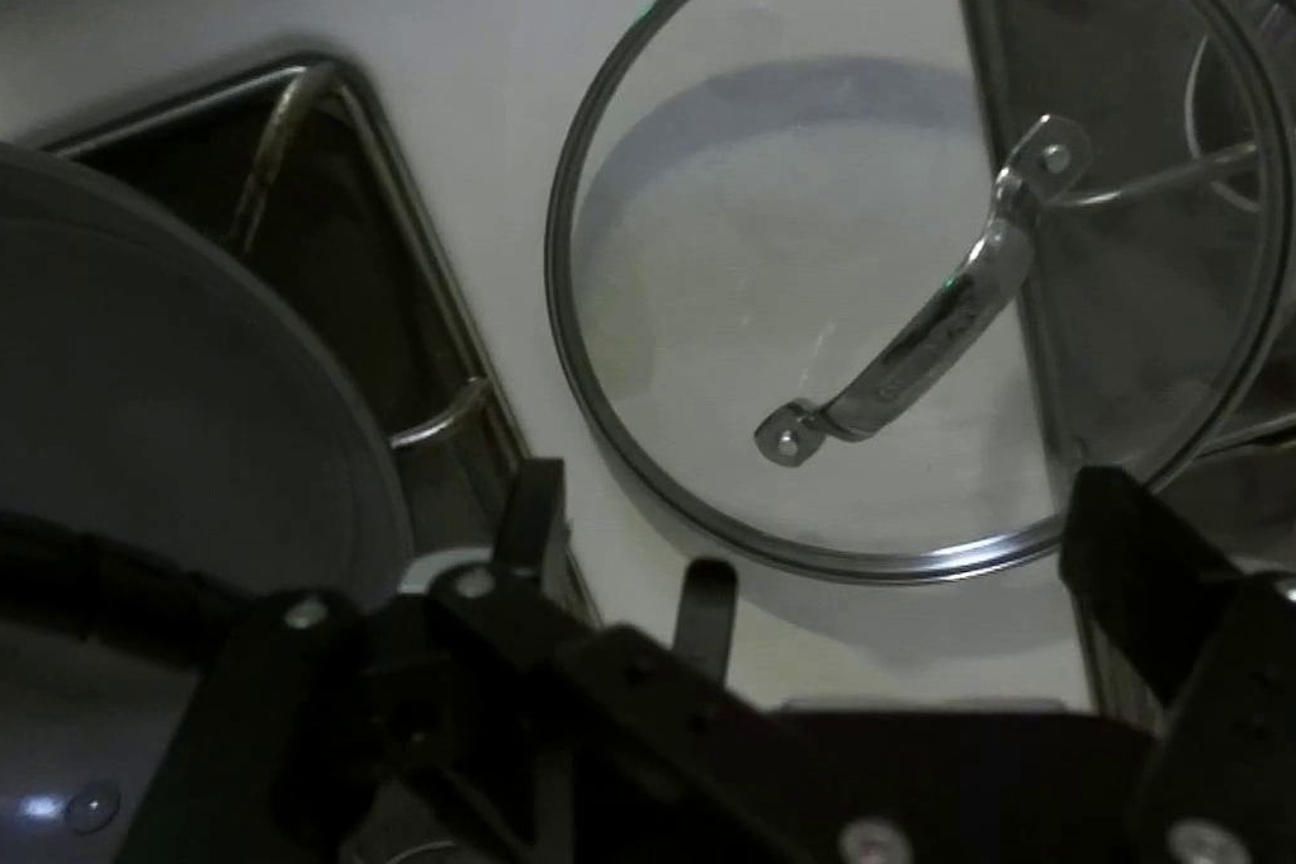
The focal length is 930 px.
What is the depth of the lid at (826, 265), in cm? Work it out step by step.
Actual span ≈ 23.5 cm
Edge pixels: (547, 265), (1286, 265)
Span in pixels = 1286 - 547 = 739 px
Depth = focal length · actual span / span in pixels = 930 · 23.5 / 739 = 29.6 cm
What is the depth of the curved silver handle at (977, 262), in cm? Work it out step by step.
Actual span ≈ 14.0 cm
Edge pixels: (791, 466), (1089, 140)
Span in pixels = √((1089 - 791)² + (466 - 140)²) = 442 px
Depth = focal length · actual span / span in pixels = 930 · 14.0 / 442 = 29.5 cm
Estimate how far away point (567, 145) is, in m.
0.279
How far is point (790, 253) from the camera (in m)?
0.299
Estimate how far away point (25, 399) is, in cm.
25.5
